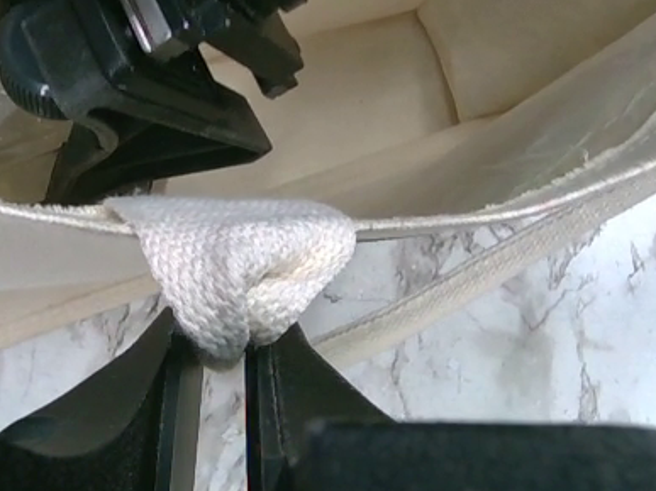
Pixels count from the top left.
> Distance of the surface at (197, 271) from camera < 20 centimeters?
yes
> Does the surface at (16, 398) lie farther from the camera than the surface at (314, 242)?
yes
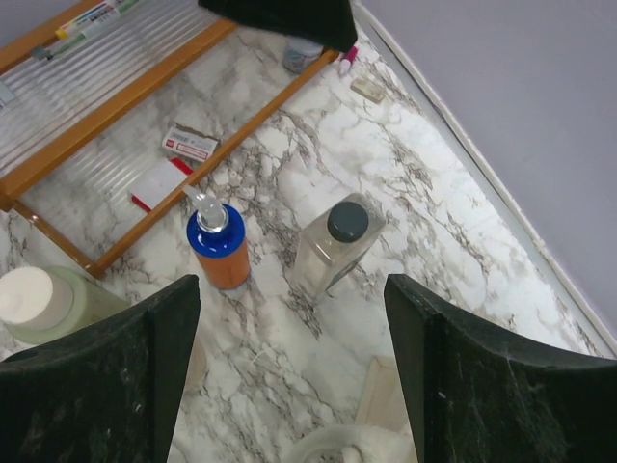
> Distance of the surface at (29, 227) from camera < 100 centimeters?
yes
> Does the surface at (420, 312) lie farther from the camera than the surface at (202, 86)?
no
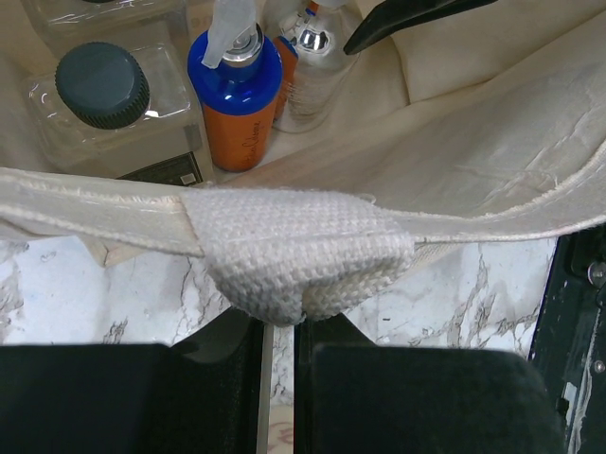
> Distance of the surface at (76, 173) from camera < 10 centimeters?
no
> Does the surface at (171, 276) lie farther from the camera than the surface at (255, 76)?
yes
